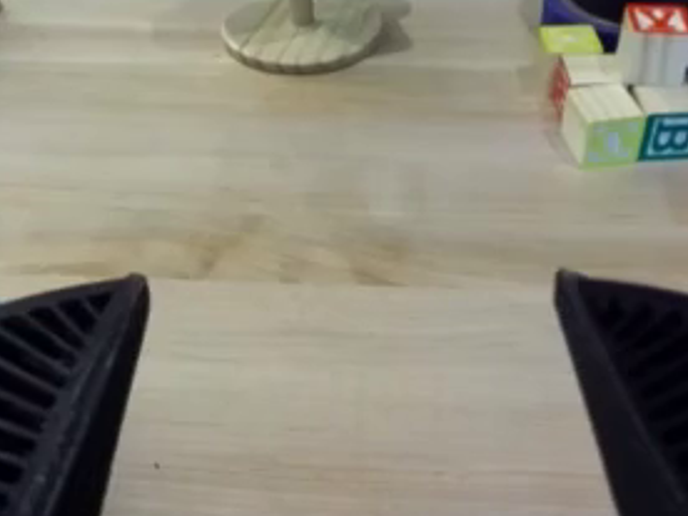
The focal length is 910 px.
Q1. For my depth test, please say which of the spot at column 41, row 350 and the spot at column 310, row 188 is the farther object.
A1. spot at column 310, row 188

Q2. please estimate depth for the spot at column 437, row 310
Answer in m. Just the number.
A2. 0.392

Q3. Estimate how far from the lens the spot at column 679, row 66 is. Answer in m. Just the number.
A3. 0.451

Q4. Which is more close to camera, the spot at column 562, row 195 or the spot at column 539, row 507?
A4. spot at column 539, row 507

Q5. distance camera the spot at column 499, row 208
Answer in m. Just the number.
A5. 0.439

